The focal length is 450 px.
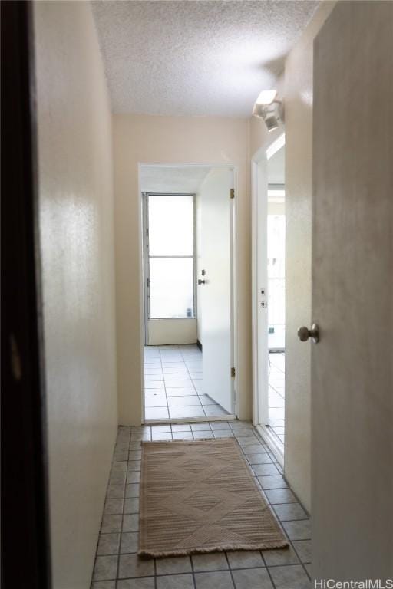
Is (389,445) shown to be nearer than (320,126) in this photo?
Yes

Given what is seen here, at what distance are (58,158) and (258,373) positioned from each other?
251 centimetres

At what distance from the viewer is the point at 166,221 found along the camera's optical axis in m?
6.70

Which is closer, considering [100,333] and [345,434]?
[345,434]

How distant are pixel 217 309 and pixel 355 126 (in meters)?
2.81

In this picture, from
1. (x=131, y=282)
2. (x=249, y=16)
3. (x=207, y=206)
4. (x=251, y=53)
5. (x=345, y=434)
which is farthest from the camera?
(x=207, y=206)

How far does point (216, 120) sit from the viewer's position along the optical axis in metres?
3.43

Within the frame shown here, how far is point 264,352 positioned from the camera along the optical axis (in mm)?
3365

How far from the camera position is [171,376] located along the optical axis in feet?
15.9

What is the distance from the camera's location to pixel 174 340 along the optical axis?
675 cm

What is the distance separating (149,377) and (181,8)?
357cm

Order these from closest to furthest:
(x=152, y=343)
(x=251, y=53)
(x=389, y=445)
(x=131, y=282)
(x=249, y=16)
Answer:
(x=389, y=445)
(x=249, y=16)
(x=251, y=53)
(x=131, y=282)
(x=152, y=343)

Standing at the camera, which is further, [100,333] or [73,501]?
[100,333]

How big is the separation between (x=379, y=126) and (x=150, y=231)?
576 centimetres

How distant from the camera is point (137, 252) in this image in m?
3.42

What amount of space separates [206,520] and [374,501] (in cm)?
132

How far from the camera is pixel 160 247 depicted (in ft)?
22.1

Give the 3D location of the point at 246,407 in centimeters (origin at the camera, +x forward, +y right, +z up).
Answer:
(353, 39, -88)

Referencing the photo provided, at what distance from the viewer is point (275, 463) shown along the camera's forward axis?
9.12ft

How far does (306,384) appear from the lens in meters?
2.25

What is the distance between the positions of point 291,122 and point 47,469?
2124mm

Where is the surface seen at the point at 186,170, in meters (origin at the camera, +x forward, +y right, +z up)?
(5.26, -0.11, 1.44)

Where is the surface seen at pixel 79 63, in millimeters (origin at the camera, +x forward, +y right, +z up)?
(1629, -421, 832)
